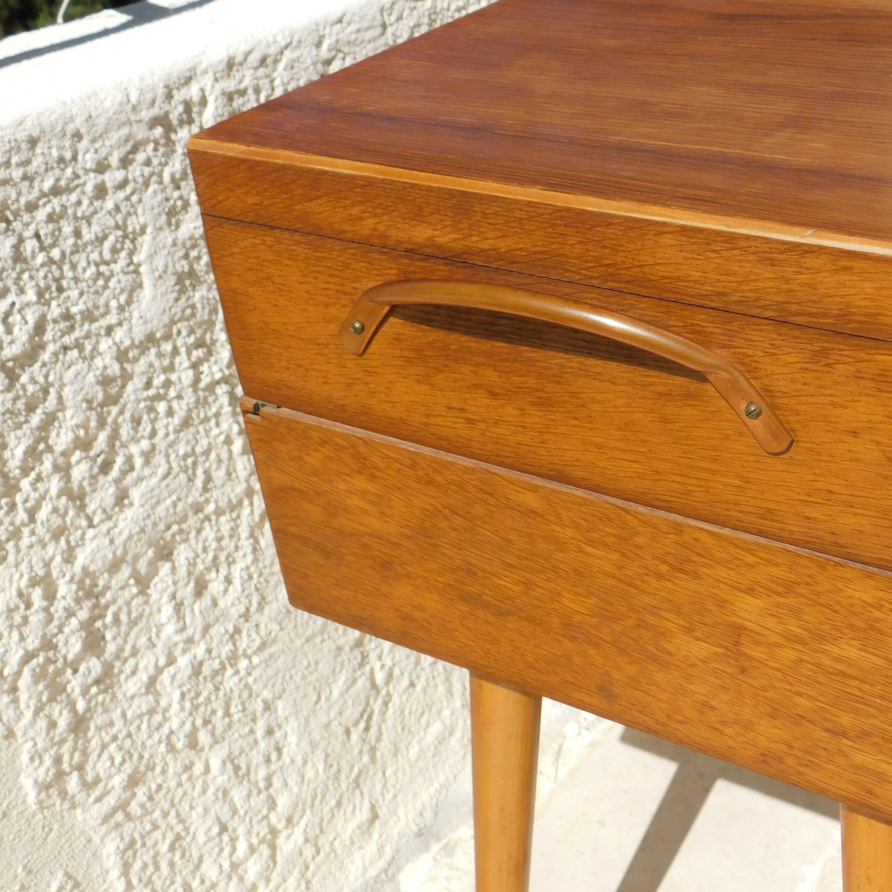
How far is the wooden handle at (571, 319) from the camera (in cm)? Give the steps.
Opposite edges: (341, 327), (791, 436)
True size ≈ 12.8 cm
Size in the image = √((791 − 341)² + (436 − 327)²) = 463 px
Focal length ≈ 1370 px
Depth = focal length × true size / size in the image = 1370 × 12.8 / 463 = 37.9 cm
